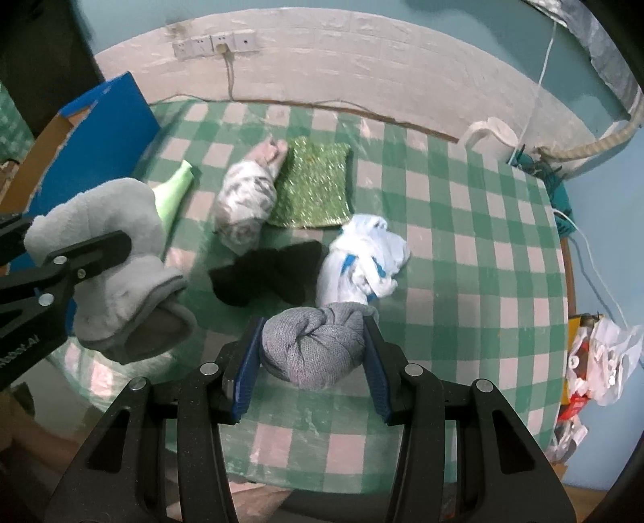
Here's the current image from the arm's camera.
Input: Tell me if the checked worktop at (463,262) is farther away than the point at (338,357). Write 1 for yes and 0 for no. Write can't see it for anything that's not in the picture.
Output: 1
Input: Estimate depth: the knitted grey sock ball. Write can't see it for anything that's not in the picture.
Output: 97 mm.
